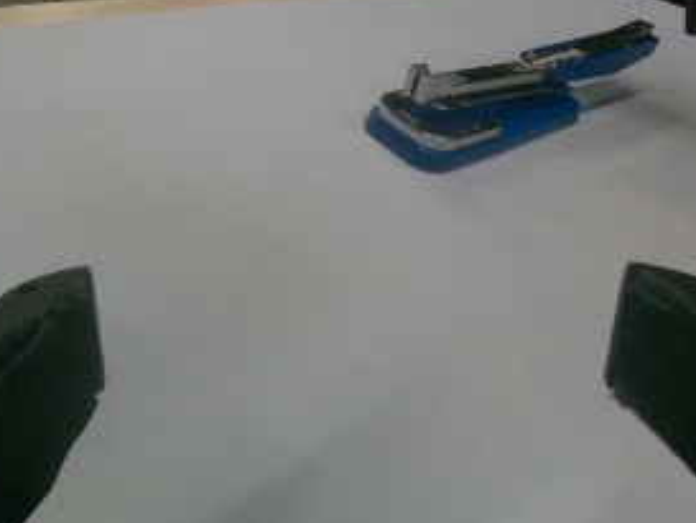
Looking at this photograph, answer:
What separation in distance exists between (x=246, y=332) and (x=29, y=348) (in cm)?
11.7

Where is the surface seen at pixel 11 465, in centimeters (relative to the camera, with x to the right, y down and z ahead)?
(-4.0, 2.5, 6.3)

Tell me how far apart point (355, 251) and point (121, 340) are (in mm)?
96

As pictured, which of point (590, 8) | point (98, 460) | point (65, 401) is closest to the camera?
point (65, 401)

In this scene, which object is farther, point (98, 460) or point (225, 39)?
point (225, 39)

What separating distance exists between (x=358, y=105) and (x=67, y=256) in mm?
184

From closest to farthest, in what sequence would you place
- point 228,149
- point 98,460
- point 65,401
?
point 65,401 < point 98,460 < point 228,149

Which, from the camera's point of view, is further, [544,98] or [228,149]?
[544,98]

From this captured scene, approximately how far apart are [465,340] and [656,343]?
0.372 ft

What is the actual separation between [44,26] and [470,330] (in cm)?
32.0

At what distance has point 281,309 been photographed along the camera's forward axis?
0.633 ft

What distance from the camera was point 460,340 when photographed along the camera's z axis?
197 millimetres

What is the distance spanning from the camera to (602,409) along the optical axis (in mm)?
187

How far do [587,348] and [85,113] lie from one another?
0.248 metres

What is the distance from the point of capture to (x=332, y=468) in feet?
0.505

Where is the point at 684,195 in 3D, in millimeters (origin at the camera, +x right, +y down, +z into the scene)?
(172, -34, 299)

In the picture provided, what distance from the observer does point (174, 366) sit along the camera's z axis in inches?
6.61

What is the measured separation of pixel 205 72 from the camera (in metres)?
0.316

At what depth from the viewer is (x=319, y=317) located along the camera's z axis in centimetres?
19.3

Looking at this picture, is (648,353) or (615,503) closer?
(648,353)

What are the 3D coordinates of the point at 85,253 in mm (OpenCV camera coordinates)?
(-97, -3, 195)

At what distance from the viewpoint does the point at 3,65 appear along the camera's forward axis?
11.28 inches

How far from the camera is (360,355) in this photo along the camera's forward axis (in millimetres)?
184
